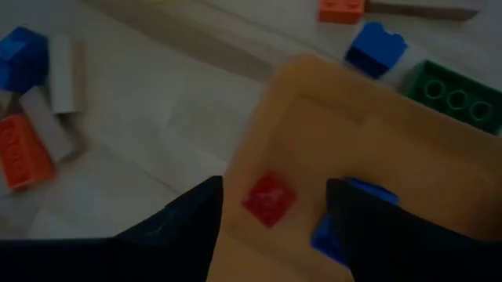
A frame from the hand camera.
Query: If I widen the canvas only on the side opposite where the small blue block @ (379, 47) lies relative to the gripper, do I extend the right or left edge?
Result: left
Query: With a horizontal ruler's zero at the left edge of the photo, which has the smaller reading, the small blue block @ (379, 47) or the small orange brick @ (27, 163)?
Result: the small orange brick
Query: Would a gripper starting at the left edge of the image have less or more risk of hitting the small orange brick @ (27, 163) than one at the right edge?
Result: more
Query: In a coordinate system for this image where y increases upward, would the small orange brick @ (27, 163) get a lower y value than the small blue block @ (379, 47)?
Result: yes
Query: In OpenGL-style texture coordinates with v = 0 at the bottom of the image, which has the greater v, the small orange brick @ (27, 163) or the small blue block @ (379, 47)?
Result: the small blue block
